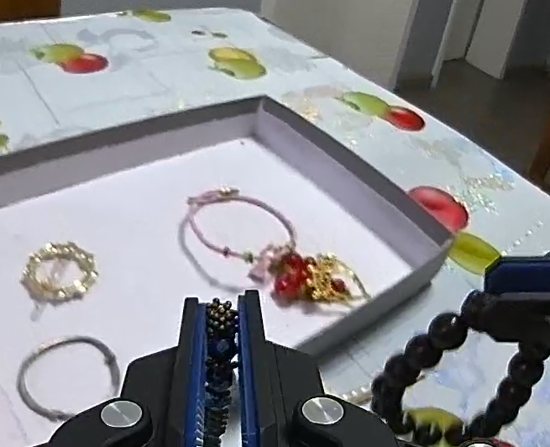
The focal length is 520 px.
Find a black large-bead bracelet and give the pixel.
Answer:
(426,387)

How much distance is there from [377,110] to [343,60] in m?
1.95

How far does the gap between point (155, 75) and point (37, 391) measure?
352 mm

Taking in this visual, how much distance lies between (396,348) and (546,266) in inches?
5.09

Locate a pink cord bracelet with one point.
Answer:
(237,236)

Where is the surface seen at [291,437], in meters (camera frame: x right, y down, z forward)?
(0.003, 0.035, 0.079)

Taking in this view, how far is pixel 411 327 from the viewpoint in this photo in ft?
0.95

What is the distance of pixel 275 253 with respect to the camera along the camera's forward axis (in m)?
0.30

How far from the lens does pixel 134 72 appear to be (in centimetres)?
48.0

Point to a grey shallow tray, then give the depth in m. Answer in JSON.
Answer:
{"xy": [392, 202], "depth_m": 0.333}

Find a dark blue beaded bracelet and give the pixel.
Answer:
(220,387)

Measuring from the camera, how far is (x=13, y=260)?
0.26m

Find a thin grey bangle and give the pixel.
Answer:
[65, 376]

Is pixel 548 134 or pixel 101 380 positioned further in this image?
pixel 548 134

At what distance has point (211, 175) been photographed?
361mm

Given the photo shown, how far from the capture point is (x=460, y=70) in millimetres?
3113

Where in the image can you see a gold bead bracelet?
[58,271]

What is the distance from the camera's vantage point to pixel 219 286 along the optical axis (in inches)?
11.18

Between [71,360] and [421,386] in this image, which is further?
[421,386]

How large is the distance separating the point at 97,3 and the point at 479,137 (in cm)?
183.1

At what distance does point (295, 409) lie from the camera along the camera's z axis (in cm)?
8.3

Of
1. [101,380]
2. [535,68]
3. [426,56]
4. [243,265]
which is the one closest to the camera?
[101,380]

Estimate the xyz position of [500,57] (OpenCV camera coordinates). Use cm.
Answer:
(156.4, -109.8, 318.1)
